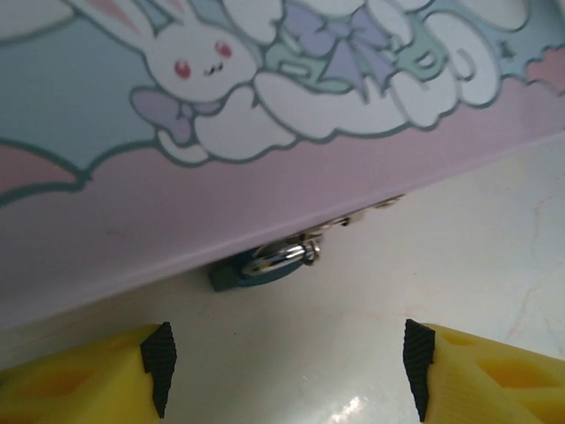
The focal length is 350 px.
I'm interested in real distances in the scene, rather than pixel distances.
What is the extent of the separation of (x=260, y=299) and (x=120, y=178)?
0.088 m

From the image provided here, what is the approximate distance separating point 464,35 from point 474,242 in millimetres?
125

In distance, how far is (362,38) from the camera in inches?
2.26

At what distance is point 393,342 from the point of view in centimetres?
13.7

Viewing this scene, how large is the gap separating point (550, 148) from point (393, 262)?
0.162 metres

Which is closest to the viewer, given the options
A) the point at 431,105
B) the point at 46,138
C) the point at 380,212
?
the point at 46,138

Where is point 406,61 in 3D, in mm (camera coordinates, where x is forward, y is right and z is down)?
(61, 22, -26)

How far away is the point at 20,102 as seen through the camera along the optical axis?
0.034m

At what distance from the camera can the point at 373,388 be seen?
0.420 ft

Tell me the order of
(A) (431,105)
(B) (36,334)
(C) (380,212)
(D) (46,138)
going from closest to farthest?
(D) (46,138) → (A) (431,105) → (B) (36,334) → (C) (380,212)

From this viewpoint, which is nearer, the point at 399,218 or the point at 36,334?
the point at 36,334

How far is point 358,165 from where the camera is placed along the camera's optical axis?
0.051 metres

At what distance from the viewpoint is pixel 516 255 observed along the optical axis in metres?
0.183

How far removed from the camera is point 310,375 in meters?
0.119

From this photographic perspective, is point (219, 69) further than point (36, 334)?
No

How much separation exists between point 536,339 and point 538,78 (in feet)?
0.493

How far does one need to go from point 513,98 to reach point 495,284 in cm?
12.5

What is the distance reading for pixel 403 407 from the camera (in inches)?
5.19

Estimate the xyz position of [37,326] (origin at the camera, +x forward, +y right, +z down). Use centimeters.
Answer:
(9.0, -6.3, 3.0)

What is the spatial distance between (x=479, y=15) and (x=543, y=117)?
0.027m

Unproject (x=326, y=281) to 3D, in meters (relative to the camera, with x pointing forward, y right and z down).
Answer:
(0.130, 0.016, 0.026)

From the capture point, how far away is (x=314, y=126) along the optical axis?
0.049m

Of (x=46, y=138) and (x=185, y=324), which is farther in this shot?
(x=185, y=324)
